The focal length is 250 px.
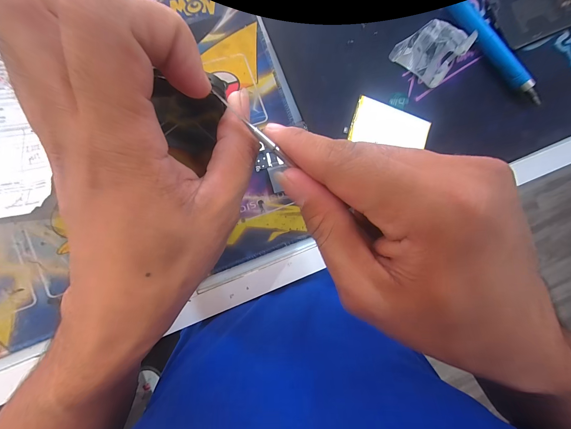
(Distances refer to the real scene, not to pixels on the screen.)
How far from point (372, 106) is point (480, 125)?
156 millimetres

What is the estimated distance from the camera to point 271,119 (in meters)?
0.274

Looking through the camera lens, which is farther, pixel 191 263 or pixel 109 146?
pixel 191 263

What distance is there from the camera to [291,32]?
28.3cm

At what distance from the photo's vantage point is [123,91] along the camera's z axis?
0.082 meters

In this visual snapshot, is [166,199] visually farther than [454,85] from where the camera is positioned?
No

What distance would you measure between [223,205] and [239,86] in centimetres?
19.9

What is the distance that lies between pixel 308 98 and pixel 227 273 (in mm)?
206

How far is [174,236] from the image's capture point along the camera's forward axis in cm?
10.7

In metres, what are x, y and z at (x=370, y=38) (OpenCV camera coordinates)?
(0.099, -0.205, 0.297)

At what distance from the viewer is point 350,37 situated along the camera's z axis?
29.2 centimetres

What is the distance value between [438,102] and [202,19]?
0.931 ft

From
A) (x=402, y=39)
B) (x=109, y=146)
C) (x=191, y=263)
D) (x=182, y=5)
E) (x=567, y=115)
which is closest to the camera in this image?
(x=109, y=146)

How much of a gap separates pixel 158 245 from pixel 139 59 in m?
0.066

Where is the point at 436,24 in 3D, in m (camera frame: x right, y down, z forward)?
(0.176, -0.221, 0.296)

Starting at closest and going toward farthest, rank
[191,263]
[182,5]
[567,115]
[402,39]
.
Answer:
[191,263], [182,5], [402,39], [567,115]

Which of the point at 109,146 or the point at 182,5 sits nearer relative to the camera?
the point at 109,146

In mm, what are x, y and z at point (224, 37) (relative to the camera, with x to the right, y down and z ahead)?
(-65, -188, 272)

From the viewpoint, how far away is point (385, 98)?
29.4 centimetres

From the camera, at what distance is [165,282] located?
0.375ft

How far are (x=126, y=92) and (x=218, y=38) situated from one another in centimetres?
23.9

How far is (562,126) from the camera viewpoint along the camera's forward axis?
0.330m

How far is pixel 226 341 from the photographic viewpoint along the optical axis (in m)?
0.213
